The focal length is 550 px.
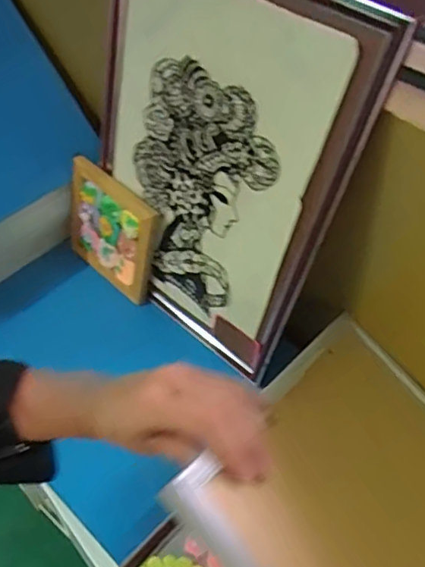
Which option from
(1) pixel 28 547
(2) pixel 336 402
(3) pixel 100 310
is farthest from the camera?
(1) pixel 28 547

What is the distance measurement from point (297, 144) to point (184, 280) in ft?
0.828

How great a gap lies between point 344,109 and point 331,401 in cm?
33.3

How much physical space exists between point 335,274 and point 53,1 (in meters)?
0.540

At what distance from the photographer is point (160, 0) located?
22.17 inches

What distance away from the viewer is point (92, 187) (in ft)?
2.369

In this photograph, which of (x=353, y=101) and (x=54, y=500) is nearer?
(x=353, y=101)

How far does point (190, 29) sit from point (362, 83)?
191 millimetres

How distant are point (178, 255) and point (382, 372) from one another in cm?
27.5

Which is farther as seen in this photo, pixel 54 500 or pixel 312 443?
pixel 54 500

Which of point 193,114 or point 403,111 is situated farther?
point 193,114

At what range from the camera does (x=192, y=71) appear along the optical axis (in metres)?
0.566

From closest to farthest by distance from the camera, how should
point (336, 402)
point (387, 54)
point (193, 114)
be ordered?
point (387, 54) → point (193, 114) → point (336, 402)

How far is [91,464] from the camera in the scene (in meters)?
0.598

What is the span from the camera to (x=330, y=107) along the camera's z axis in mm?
478

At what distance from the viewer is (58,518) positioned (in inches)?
48.69

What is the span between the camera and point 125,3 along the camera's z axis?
0.598 metres

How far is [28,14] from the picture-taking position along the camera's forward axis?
0.797 meters

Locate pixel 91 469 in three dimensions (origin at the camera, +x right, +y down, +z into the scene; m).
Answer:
(-0.135, 0.208, 0.597)

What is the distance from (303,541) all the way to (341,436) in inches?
5.07

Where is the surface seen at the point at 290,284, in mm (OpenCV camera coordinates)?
(80, 2, 591)

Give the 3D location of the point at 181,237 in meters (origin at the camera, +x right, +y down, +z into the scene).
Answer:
(-0.038, -0.055, 0.675)

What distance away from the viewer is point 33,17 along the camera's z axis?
793mm
